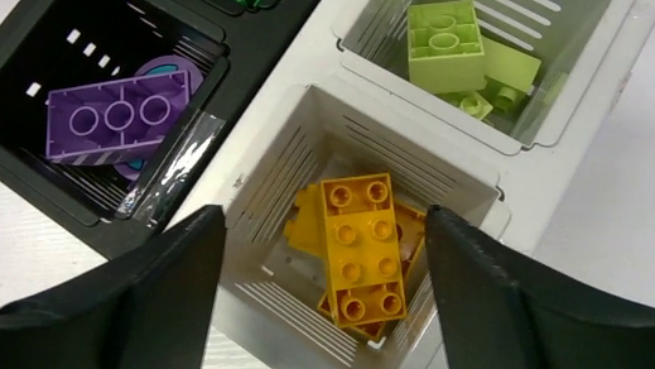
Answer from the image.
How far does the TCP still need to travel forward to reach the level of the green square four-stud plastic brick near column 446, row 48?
About 0.095 m.
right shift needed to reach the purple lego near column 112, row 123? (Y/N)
N
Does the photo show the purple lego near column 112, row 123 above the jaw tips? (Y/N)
Y.
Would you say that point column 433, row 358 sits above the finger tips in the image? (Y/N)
N.
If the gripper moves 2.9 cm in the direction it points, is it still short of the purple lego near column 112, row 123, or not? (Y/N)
Y
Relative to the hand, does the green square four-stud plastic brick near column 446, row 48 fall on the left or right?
The answer is right.
